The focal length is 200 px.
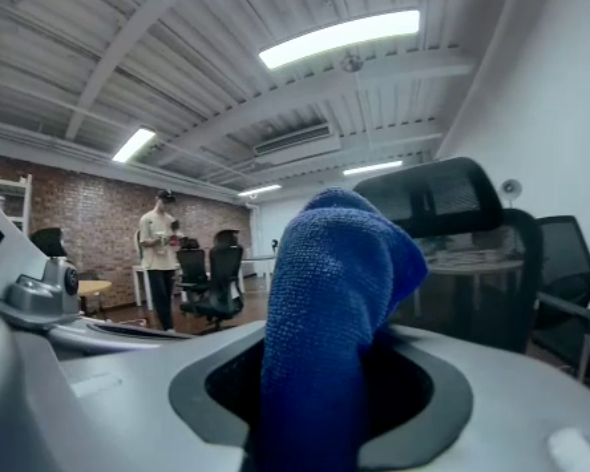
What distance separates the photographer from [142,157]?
11.360 ft

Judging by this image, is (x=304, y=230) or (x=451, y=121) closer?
(x=304, y=230)

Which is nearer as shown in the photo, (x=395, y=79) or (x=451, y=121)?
(x=395, y=79)

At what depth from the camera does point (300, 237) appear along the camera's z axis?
0.084 m

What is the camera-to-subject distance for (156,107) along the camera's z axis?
228.0cm

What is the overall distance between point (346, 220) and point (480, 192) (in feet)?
1.262

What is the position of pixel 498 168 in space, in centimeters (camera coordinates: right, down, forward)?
(227.2, -73.9, 150.2)

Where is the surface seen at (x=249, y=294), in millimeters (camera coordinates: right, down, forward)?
(-978, 1236, 4184)

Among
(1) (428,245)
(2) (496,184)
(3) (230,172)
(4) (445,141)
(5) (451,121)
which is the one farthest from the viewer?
(3) (230,172)

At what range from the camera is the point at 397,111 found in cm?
267.9

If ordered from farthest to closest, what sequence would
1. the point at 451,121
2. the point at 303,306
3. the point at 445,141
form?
1. the point at 445,141
2. the point at 451,121
3. the point at 303,306

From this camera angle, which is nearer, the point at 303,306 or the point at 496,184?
the point at 303,306

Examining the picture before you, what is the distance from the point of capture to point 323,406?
0.182ft

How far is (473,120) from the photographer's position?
5.734 ft

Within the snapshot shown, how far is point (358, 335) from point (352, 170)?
4.242m

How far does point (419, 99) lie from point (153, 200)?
534.5cm

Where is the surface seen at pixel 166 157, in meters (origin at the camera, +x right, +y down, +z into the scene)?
(-2.377, -1.386, 3.246)

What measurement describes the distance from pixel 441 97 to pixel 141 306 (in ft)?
20.427

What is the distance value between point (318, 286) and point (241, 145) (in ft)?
13.503

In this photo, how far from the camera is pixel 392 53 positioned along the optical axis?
1.587 metres

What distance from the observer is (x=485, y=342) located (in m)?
0.274

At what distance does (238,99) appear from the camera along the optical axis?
95.11 inches

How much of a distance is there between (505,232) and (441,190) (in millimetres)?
167
